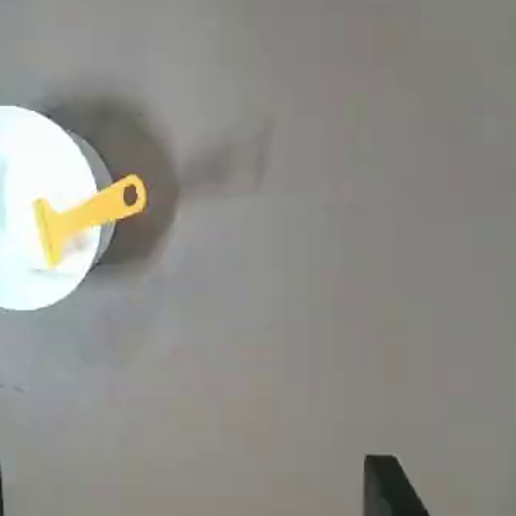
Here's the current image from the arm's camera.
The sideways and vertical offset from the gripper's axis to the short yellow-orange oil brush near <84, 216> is 6.7 centimeters to the left and 5.0 centimeters up.
